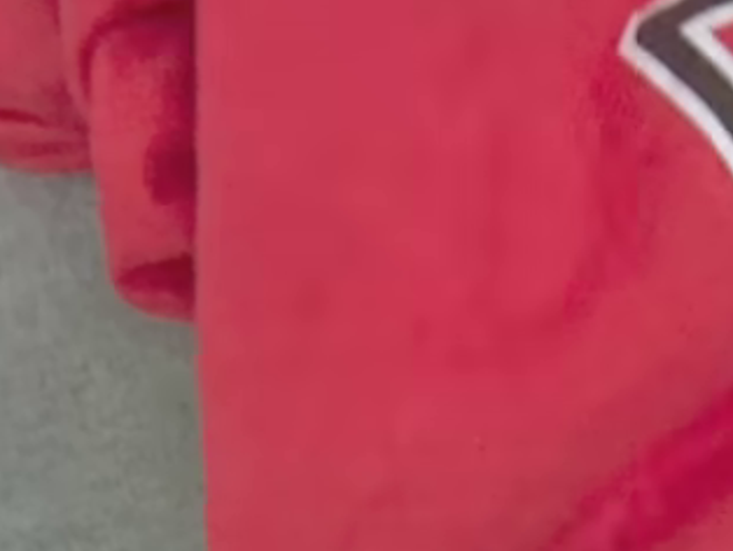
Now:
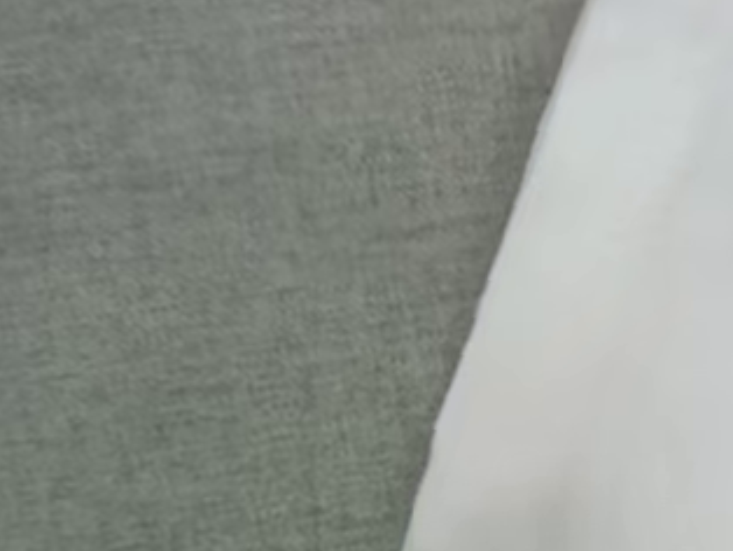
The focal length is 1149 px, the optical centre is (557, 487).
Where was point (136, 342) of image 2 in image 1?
out of view
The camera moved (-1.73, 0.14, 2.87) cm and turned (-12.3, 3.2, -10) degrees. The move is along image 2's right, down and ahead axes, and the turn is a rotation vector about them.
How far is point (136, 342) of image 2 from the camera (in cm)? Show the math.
Match in image 1: out of view, so can't triangulate
Estimated depth ≈ 14.5 cm
